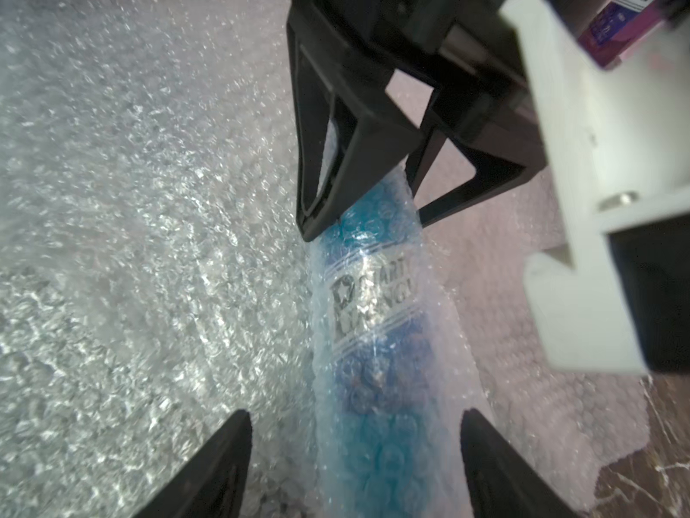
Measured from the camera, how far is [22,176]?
14.8 centimetres

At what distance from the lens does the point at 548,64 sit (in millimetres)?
60

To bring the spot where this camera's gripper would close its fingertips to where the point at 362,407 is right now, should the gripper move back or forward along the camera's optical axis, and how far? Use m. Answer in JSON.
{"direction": "forward", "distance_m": 0.021}

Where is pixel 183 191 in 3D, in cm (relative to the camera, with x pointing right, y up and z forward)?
(-9.3, 3.6, 17.1)

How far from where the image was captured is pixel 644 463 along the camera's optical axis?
21.9 cm

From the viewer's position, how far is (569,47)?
0.062 metres

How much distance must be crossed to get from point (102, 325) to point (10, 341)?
3.1cm

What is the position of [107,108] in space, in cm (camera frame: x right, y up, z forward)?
(-13.6, 8.1, 17.2)

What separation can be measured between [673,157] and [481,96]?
0.049 metres

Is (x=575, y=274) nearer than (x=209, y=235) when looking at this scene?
Yes

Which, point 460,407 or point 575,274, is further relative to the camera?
point 460,407

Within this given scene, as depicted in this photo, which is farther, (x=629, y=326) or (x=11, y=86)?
(x=11, y=86)

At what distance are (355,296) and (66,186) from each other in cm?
15.7

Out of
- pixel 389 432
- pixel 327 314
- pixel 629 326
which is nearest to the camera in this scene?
pixel 629 326

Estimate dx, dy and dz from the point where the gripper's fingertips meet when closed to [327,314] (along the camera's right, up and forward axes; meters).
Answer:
(-0.012, 0.027, 0.043)

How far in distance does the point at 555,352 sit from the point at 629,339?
0.015m

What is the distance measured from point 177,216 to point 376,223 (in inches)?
4.42

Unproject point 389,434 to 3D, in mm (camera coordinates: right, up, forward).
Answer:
(17, -63, 110)

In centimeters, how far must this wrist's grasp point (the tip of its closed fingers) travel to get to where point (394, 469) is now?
2.9

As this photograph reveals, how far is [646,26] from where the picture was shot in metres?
0.300

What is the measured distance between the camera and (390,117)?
8.6 cm

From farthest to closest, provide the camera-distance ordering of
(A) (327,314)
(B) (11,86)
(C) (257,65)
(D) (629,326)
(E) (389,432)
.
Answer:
(C) (257,65), (B) (11,86), (A) (327,314), (E) (389,432), (D) (629,326)

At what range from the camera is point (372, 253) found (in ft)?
0.442

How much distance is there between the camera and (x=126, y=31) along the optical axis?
0.625ft

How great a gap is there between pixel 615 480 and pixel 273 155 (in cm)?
32.9

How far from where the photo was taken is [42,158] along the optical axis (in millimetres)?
153

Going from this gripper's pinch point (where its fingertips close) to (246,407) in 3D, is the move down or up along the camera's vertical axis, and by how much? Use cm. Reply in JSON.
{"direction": "down", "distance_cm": 1.9}
